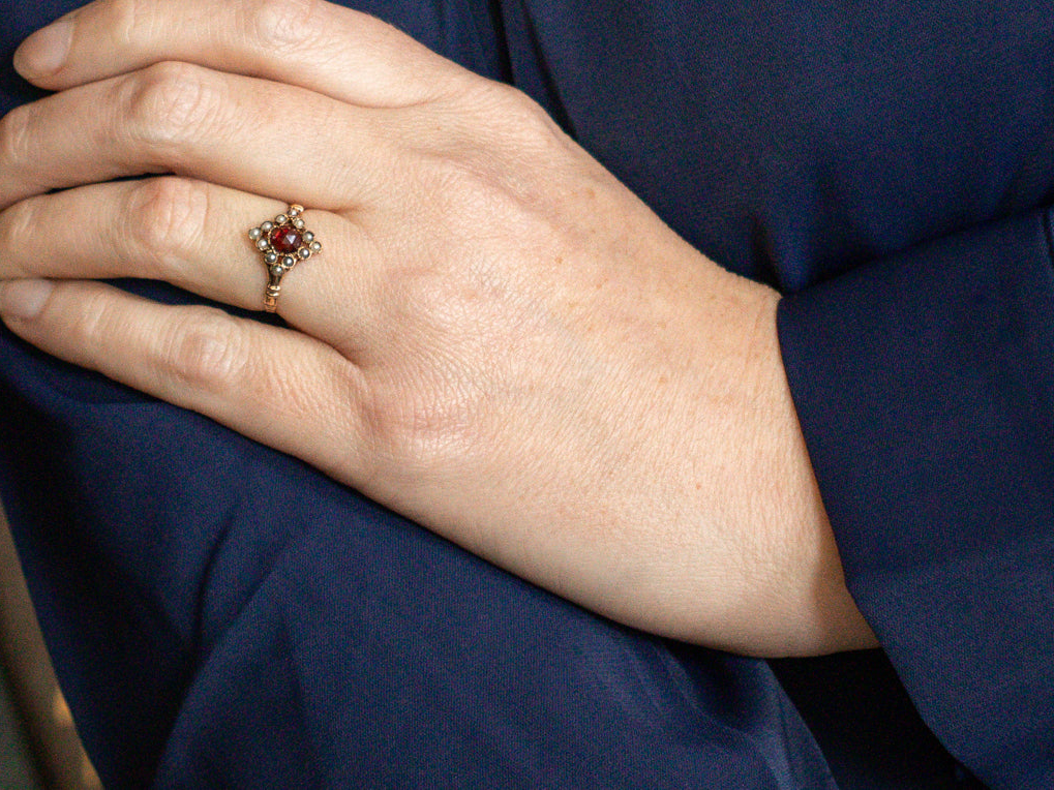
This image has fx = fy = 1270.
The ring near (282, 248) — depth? About 0.222 metres.
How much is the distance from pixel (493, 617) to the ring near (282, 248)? About 0.074 metres.
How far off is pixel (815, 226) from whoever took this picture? About 0.241 metres.
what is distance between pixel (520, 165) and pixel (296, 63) About 0.045 metres.
